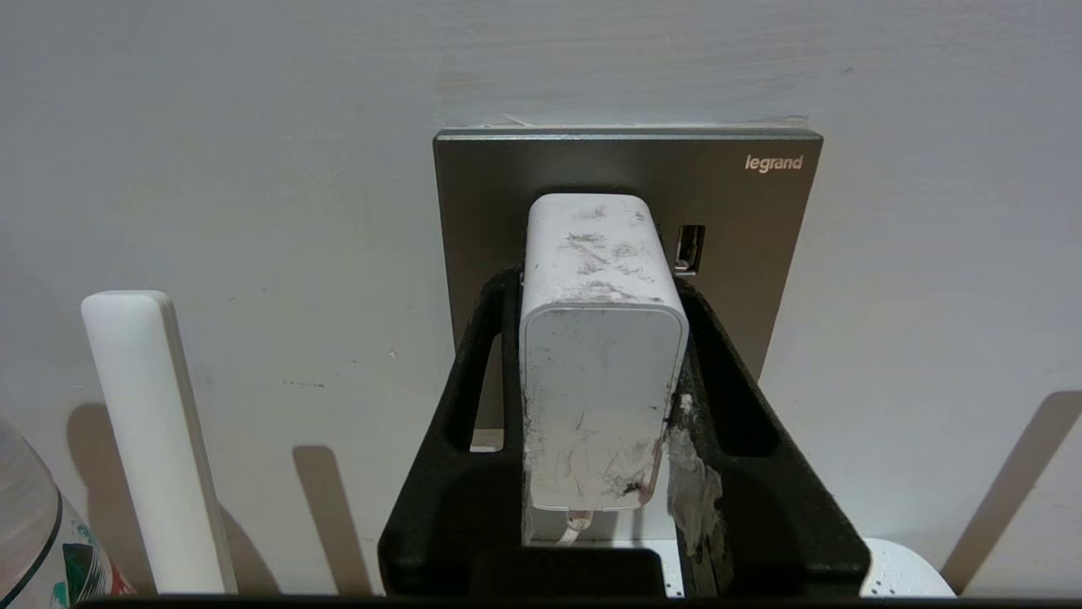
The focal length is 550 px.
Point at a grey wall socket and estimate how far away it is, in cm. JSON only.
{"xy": [625, 170], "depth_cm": 12.0}
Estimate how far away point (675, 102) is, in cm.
12.2
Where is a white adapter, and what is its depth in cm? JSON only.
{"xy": [603, 355], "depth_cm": 10.1}
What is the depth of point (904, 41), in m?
0.12
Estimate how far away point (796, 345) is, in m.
0.16
